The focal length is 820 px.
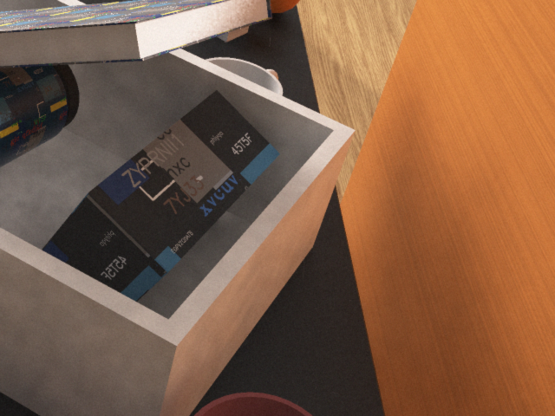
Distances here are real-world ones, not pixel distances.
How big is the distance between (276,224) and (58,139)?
0.28 m

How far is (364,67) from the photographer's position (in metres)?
2.43

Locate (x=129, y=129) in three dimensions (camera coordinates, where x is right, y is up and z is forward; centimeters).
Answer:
(-12.4, 6.6, 68.7)

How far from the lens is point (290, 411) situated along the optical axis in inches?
17.53

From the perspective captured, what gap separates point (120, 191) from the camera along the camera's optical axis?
50.3 cm

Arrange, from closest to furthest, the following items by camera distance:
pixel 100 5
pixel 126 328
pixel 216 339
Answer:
pixel 126 328, pixel 216 339, pixel 100 5

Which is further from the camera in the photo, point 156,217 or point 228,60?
point 228,60

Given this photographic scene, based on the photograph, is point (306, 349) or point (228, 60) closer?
point (306, 349)

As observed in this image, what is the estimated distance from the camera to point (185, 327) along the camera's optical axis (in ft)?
1.38

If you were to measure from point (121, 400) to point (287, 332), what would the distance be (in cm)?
17.5

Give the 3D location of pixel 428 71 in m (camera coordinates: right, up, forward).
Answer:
(0.235, 0.212, 1.269)

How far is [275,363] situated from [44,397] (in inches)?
6.44

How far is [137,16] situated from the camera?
0.43 m

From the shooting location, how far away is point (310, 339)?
1.974 ft

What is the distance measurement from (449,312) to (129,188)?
675mm

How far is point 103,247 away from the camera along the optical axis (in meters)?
0.51

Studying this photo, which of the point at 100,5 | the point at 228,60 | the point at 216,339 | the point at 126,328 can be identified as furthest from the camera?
the point at 228,60

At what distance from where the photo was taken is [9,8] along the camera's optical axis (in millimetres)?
677

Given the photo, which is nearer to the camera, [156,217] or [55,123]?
[156,217]

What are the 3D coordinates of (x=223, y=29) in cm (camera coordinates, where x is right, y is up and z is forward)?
(-3.3, 10.8, 49.6)

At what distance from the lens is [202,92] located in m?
0.64

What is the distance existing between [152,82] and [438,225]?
2.014 feet
